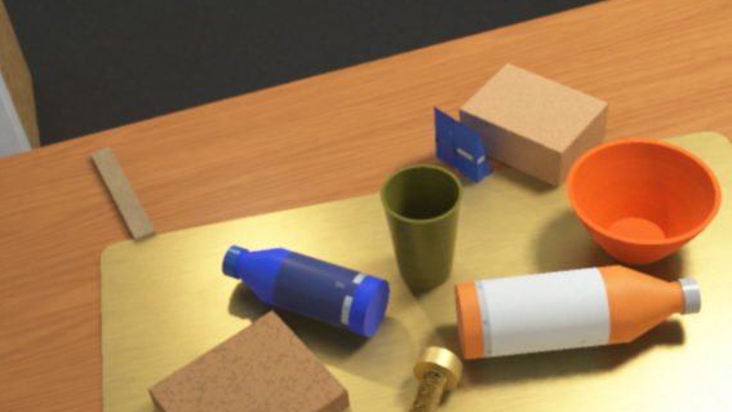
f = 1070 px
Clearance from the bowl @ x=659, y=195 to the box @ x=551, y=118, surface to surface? ~3.3 cm
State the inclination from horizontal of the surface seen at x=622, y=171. ~62°
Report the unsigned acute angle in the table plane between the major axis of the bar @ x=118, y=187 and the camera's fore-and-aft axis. ~24°
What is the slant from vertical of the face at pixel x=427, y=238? ~6°
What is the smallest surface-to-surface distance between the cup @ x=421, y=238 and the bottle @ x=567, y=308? ~3.2 cm
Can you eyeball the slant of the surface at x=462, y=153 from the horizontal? ~90°
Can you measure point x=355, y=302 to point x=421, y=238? ~7.7 cm
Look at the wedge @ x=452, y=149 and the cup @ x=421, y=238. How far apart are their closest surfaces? ~8.7 cm
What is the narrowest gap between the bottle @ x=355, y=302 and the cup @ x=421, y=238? ~2.5 cm
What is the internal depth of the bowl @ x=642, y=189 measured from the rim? ~6.4 cm
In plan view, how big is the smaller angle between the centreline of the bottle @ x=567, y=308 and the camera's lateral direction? ~5°
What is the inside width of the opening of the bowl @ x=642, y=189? ~12.0 cm
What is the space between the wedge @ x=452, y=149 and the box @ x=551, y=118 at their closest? ~0.8 cm
